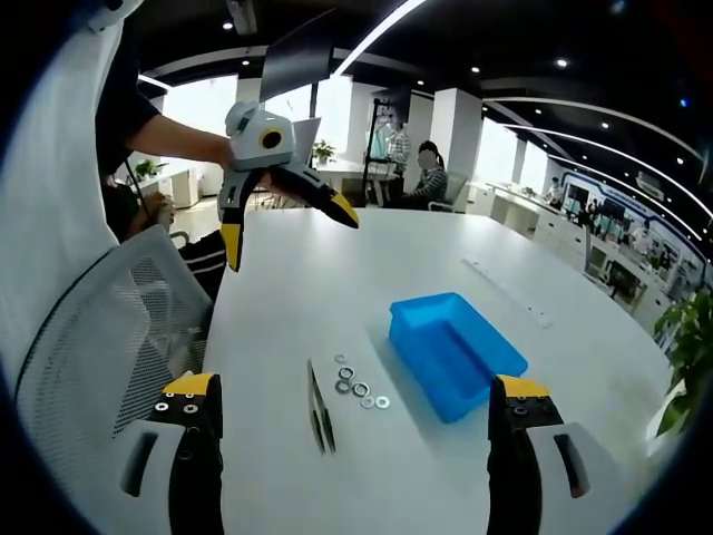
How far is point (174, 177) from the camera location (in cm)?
280.3

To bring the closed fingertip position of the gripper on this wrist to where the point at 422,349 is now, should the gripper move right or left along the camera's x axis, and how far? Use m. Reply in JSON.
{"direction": "right", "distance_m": 0.067}

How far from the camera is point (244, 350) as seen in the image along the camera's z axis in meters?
0.266

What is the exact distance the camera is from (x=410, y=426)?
20.4 centimetres

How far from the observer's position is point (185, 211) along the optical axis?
10.142 feet

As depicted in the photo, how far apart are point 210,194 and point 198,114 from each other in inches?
65.23

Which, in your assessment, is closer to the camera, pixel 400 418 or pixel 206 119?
pixel 400 418

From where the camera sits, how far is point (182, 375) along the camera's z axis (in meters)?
0.214

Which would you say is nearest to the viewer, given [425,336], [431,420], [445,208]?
[431,420]

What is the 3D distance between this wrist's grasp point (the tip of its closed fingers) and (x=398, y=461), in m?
0.129

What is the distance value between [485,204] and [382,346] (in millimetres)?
3295

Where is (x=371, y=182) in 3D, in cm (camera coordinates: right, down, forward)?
(14.1, -95.4, 235.9)

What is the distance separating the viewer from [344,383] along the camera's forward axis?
0.810 feet

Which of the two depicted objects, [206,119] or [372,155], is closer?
[372,155]

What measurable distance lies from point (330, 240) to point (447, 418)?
492 millimetres

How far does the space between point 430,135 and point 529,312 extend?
477.0 cm

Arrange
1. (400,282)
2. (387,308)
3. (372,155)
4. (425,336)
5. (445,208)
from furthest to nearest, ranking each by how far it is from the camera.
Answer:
(445,208) → (372,155) → (400,282) → (387,308) → (425,336)

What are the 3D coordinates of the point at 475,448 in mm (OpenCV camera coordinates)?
(123, 185, 173)

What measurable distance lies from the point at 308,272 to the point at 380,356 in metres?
0.233

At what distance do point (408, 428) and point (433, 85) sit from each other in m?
5.064

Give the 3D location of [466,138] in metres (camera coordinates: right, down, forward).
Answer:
(2.035, -2.522, 3.582)

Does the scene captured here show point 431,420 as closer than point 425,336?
Yes

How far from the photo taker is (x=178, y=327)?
0.819ft

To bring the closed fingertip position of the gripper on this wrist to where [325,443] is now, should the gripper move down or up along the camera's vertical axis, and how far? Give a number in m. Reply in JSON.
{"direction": "down", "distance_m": 0.101}

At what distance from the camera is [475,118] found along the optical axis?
11.143 ft

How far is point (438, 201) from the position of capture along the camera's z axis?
2.185 m

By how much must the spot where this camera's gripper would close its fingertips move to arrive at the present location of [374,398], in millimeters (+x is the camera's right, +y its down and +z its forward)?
(14, 77, 108)
